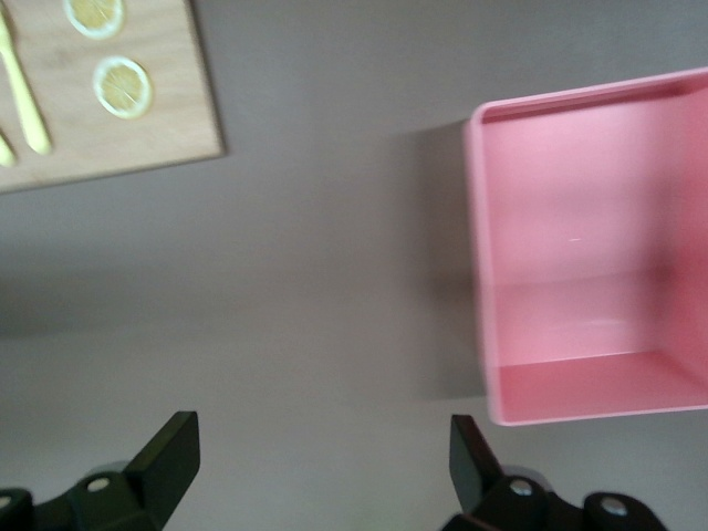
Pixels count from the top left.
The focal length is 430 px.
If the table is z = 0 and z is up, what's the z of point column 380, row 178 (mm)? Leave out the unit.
0

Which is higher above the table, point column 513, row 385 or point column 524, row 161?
point column 513, row 385

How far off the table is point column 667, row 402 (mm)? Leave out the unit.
93

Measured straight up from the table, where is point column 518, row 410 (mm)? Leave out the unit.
86

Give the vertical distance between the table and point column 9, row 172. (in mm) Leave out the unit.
15

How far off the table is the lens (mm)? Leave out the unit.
484

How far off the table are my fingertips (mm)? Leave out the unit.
346

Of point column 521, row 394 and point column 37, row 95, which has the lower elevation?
point column 37, row 95

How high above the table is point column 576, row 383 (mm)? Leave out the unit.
47

